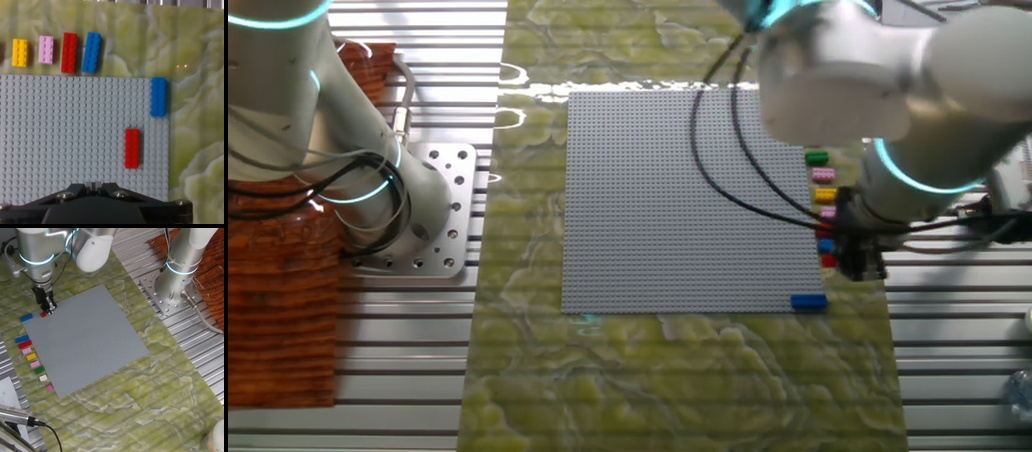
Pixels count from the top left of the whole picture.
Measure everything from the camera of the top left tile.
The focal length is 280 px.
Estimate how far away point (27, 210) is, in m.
0.12
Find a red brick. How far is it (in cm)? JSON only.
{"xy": [132, 148], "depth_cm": 34.0}
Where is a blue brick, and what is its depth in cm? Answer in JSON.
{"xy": [159, 96], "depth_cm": 34.1}
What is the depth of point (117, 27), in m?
0.35
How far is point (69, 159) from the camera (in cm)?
34.3
